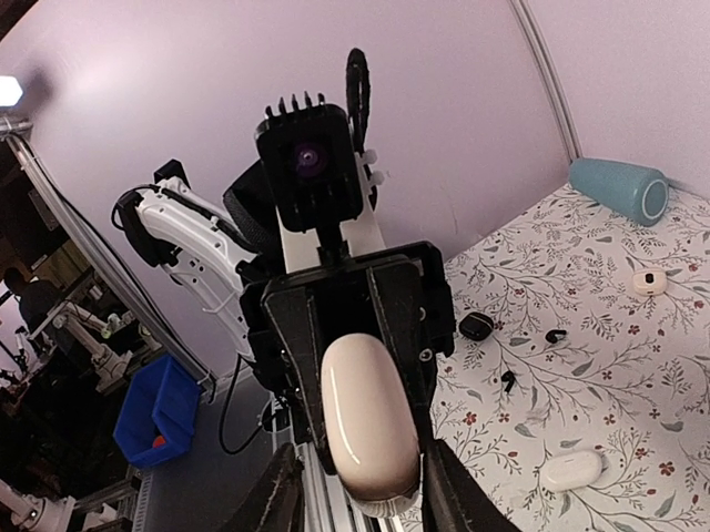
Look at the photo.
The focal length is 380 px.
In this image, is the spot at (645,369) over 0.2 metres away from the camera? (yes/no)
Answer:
yes
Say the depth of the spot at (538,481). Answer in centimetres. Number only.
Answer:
32.9
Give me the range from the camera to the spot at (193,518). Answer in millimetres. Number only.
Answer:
506
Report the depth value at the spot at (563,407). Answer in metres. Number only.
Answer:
0.384
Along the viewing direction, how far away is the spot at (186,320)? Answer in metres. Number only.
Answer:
0.762
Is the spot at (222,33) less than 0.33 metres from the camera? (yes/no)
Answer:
no
